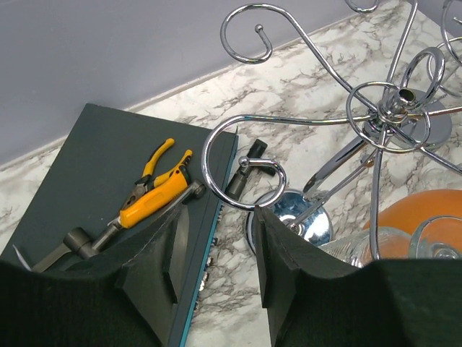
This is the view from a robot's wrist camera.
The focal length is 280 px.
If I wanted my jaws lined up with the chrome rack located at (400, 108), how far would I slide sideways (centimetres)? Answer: 10.9 cm to the right
